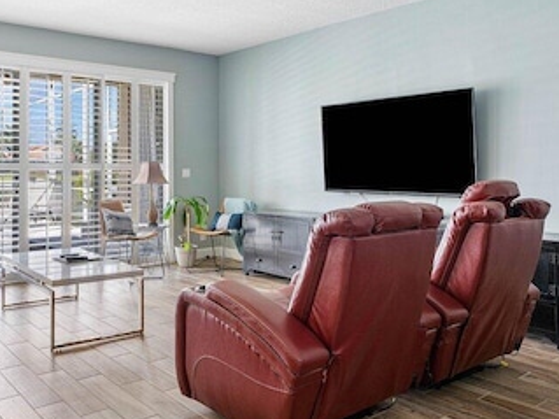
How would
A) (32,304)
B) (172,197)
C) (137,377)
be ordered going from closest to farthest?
(137,377) → (32,304) → (172,197)

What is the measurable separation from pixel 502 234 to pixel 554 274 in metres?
1.30

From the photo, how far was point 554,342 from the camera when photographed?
4.03 metres

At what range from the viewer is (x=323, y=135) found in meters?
5.88

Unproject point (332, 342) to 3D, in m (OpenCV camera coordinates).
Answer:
(0.19, 0.51, 2.17)

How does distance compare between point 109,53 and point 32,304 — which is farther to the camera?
point 109,53

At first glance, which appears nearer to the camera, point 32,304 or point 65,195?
point 32,304

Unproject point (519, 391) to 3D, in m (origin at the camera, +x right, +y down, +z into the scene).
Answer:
(1.22, 0.95, 3.11)

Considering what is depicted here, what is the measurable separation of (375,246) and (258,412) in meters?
0.81

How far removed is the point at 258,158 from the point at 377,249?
4.75m

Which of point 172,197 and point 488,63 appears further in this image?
point 172,197

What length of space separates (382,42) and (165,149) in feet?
9.29

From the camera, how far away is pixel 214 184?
7262 mm

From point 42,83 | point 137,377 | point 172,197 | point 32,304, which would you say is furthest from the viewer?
point 172,197

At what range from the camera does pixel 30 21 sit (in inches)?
204

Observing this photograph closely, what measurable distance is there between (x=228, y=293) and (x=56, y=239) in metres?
4.00

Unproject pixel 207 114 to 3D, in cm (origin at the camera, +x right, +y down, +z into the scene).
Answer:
(-98, -126, 715)

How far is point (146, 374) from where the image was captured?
9.87 ft

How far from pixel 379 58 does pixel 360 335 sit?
3873mm

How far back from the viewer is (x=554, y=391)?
3.15m

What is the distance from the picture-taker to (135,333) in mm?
3692

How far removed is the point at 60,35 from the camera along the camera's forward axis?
5616 millimetres

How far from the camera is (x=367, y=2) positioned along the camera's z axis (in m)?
5.14
